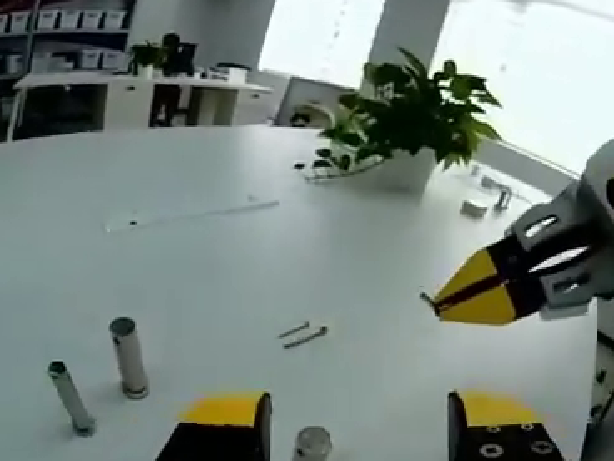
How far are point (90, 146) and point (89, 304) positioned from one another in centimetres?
59.7

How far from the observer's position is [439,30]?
2.301 meters

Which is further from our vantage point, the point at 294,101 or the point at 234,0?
the point at 234,0

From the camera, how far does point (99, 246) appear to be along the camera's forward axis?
39.3cm

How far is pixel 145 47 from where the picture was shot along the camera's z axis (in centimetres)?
268.3

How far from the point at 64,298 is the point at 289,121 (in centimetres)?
191.7

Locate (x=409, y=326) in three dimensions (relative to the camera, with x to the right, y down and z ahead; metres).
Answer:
(0.116, 0.110, 0.380)

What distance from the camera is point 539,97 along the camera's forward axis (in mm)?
1909

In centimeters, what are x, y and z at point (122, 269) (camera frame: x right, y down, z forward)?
(-21.4, 4.3, 36.5)

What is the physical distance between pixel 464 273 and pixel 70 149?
85.2 centimetres

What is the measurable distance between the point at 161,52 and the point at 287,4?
5.851ft

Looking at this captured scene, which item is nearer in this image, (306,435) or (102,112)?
(306,435)

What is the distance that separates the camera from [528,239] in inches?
7.70

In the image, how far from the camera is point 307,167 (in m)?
0.879

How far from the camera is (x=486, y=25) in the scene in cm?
206.7

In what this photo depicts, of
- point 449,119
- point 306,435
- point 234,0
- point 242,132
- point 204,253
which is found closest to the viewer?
point 306,435

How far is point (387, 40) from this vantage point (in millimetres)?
2649

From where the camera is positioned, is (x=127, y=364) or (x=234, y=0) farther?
(x=234, y=0)

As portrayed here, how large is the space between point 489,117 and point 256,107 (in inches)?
83.40

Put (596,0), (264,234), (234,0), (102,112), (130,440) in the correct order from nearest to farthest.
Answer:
1. (130,440)
2. (264,234)
3. (596,0)
4. (102,112)
5. (234,0)

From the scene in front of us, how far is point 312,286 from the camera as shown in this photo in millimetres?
418

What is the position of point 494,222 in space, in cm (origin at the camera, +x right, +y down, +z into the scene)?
(48.8, -2.2, 83.0)

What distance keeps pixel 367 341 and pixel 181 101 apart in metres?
4.154
